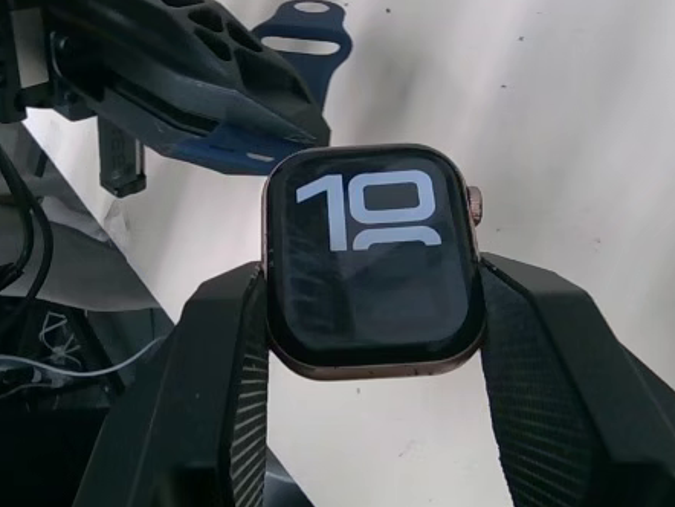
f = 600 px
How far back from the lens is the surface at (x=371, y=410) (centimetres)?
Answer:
20.2 centimetres
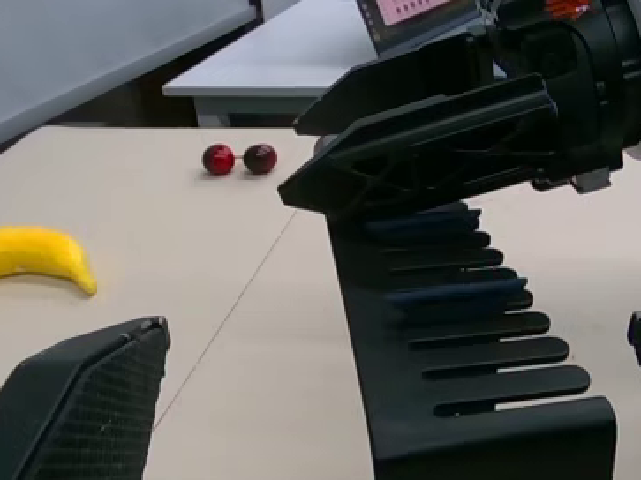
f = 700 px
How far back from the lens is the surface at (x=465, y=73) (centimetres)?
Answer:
22.3 centimetres
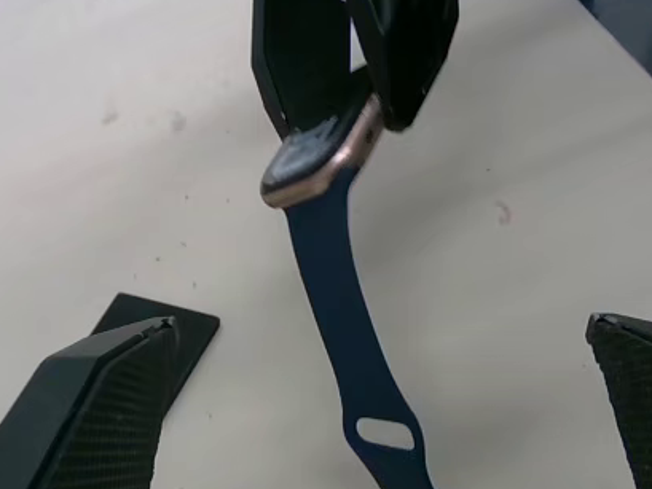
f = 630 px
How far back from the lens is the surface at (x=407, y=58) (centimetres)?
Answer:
13.0 centimetres
